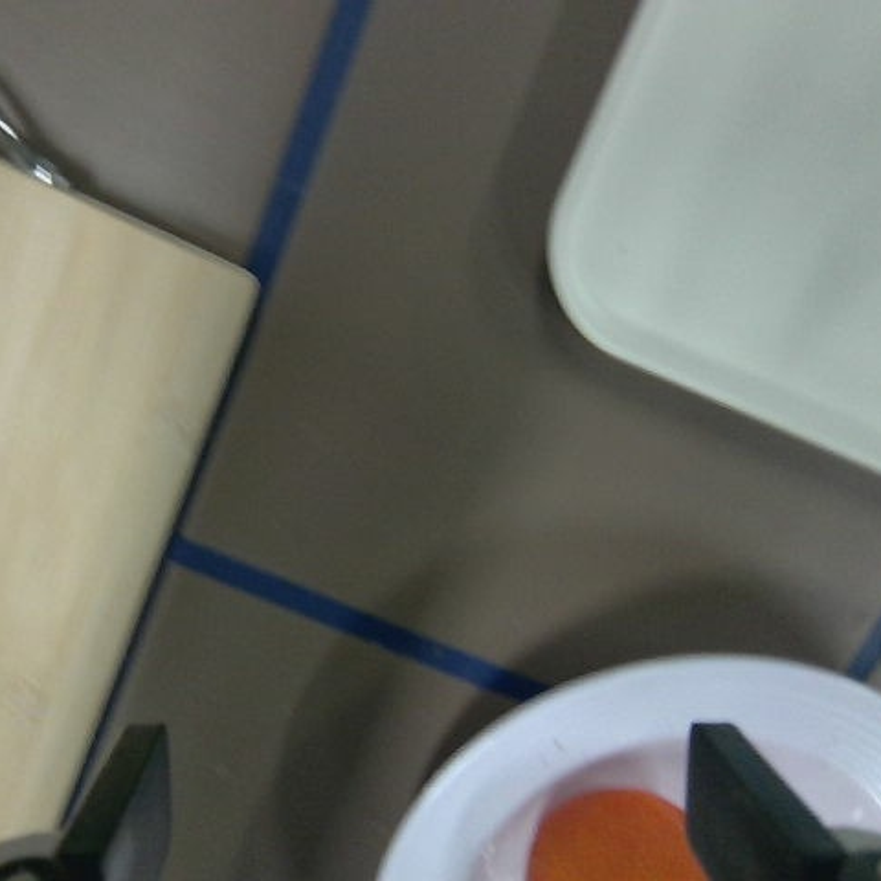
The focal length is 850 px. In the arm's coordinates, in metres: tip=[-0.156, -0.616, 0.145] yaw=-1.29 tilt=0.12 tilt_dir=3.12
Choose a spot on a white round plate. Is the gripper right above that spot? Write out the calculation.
White round plate: pixel (848, 747)
Where the gripper would land: (403, 517)
Offset right in the picture ~ 0.151 m
Offset up in the picture ~ -0.073 m
Picture right, in the arm's axes = (cos(yaw), sin(yaw)) = (cos(-1.29), sin(-1.29)) = (0.277, -0.961)
Picture up, in the arm's axes = (-sin(yaw), cos(yaw)) = (0.961, 0.277)
Move = offset right * picture right + offset up * picture up = 0.151 * (0.277, -0.961) + (-0.073) * (0.961, 0.277) = (-0.028, -0.165) m
Target = tip + move = (-0.156, -0.616) + (-0.028, -0.165) = (-0.184, -0.781) m
Distance to move = sqrt((-0.028)**2 + (-0.165)**2) = 0.167 m
Lined up (within 0.02 m)? 0.167 >= 0.02, so no
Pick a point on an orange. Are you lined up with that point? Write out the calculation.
Orange: pixel (615, 834)
Where the gripper would land: (403, 517)
Offset right in the picture ~ 0.075 m
Offset up in the picture ~ -0.109 m
Picture right, in the arm's axes = (cos(yaw), sin(yaw)) = (cos(-1.29), sin(-1.29)) = (0.277, -0.961)
Picture up, in the arm's axes = (-sin(yaw), cos(yaw)) = (0.961, 0.277)
Move = offset right * picture right + offset up * picture up = 0.075 * (0.277, -0.961) + (-0.109) * (0.961, 0.277) = (-0.084, -0.102) m
Target = tip + move = (-0.156, -0.616) + (-0.084, -0.102) = (-0.240, -0.718) m
Distance to move = sqrt((-0.084)**2 + (-0.102)**2) = 0.132 m
Lined up (within 0.02 m)? 0.132 >= 0.02, so no
